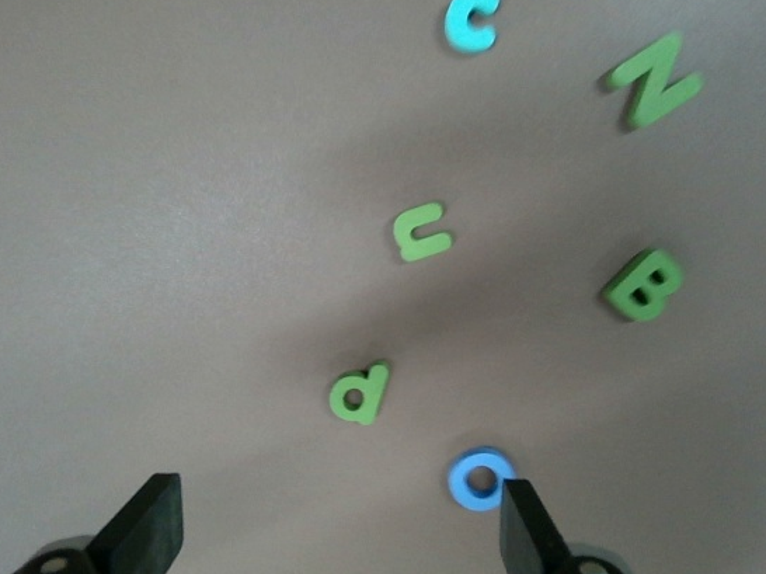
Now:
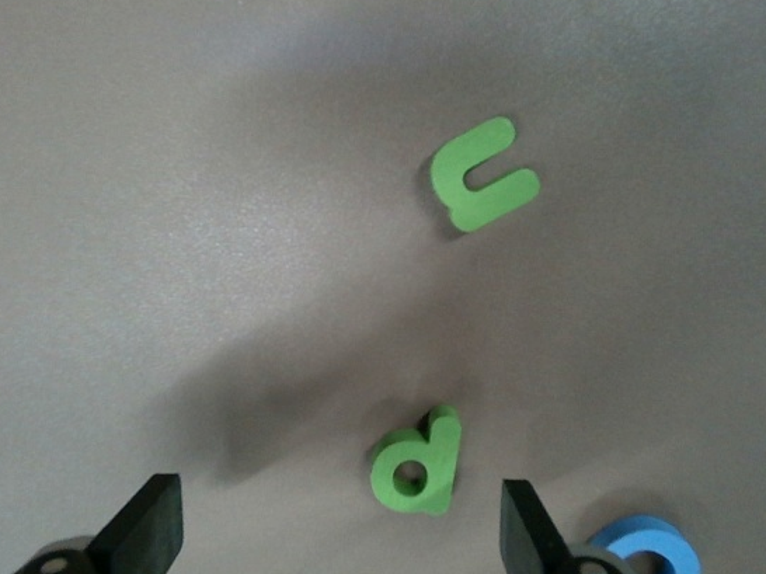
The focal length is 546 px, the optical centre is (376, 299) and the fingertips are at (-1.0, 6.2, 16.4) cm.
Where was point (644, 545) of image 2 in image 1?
[483, 463]
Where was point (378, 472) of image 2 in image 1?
[334, 394]
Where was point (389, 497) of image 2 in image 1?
[339, 410]
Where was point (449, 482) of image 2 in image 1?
[375, 404]
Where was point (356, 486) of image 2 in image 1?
[319, 402]
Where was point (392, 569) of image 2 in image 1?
[333, 457]
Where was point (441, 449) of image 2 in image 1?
[374, 384]
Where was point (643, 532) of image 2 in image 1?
[484, 454]
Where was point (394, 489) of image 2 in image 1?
[343, 405]
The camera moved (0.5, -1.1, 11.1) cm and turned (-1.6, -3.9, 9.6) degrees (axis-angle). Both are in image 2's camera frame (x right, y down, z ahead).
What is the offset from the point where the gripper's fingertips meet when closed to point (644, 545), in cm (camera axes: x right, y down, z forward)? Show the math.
Match in image 1: (483, 463)
Lens distortion: small
Without the rotation = (483, 463) rotated by (1.6, 3.9, -9.6) degrees = (546, 426)
Disparity in y = 426 - 545 = -119 px
Pixels from centre = 426 - 299 = 127 px
Depth = (focal length * move down - pixels from centre * move ahead) / disparity = (546 * (-1.1) - 127 * 11.1) / (-119) = (-600.6 - 1409.7) / (-119) = -2010.3 / (-119) = 16.9 cm
Right of the camera = (x - centre x) * depth / focal length = (644 - 376) * 16.9 / 546 = 8.3 cm
Down from the camera = (y - centre y) * depth / focal length = (545 - 299) * 16.9 / 546 = 7.6 cm
From the fingertips = (right, down, depth) - fingertips = (8.3, 7.6, 16.9) - (-1.0, 6.2, 16.4) = (9.3, 1.4, 0.5) cm
If I closed now, would that point be between the fingertips? no
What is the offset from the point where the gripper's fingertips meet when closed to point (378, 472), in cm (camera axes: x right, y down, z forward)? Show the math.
Match in image 1: (334, 394)
Lens distortion: small
Without the rotation = (334, 394) rotated by (1.6, 3.9, -9.6) degrees = (386, 381)
Disparity in y = 381 - 472 = -91 px
Pixels from centre = 381 - 299 = 82 px
Depth = (focal length * move down - pixels from centre * move ahead) / disparity = (546 * (-1.1) - 82 * 11.1) / (-91) = (-600.6 - 910.2) / (-91) = -1510.8 / (-91) = 16.6 cm
Right of the camera = (x - centre x) * depth / focal length = (378 - 376) * 16.6 / 546 = 0.1 cm
Down from the camera = (y - centre y) * depth / focal length = (472 - 299) * 16.6 / 546 = 5.3 cm
From the fingertips = (right, down, depth) - fingertips = (0.1, 5.3, 16.6) - (-1.0, 6.2, 16.4) = (1.1, -0.9, 0.2) cm
If I closed now, would that point be between the fingertips? yes
